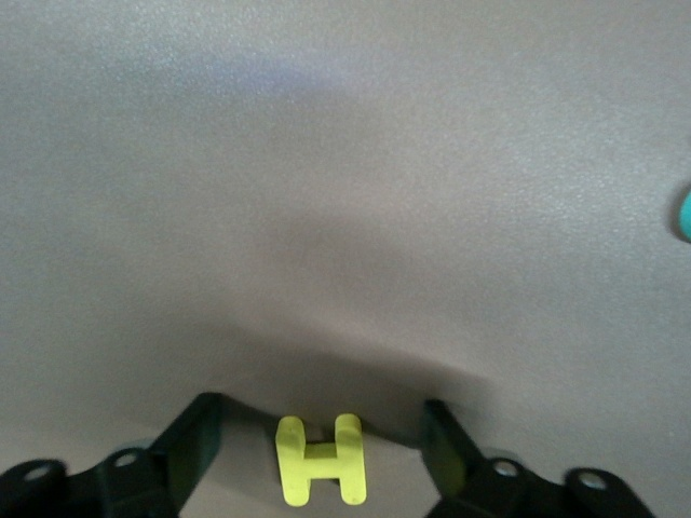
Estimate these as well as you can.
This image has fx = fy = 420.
| deeper object, point (x=466, y=157) vs point (x=191, y=372) | Point (x=191, y=372) |
